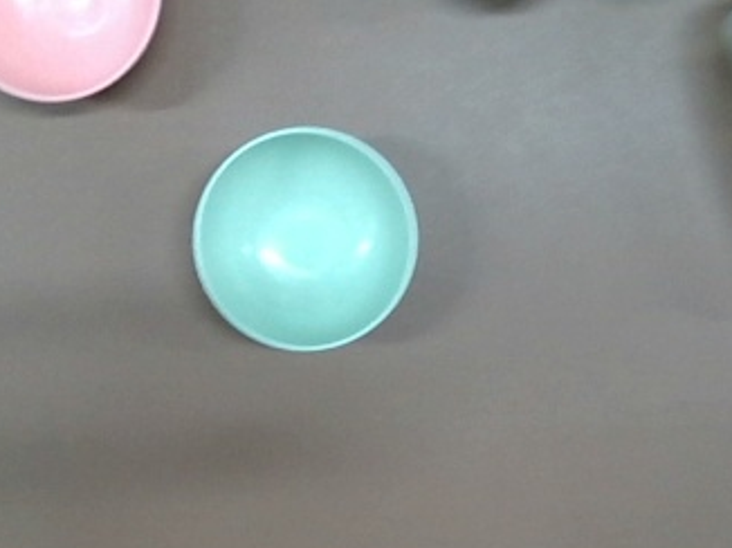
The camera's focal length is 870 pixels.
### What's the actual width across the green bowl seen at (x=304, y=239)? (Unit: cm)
about 14.0 cm

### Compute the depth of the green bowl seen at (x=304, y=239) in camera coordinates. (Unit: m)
about 0.575 m

